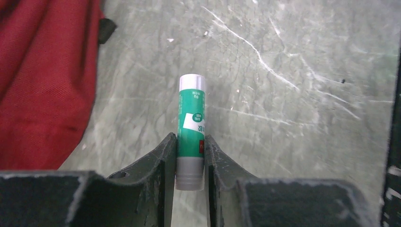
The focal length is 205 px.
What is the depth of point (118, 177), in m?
0.073
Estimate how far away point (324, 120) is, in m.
0.175
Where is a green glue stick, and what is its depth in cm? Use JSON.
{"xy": [191, 113], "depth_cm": 13.4}
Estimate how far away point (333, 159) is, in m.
0.166
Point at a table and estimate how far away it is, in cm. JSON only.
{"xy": [293, 118], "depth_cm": 17.8}
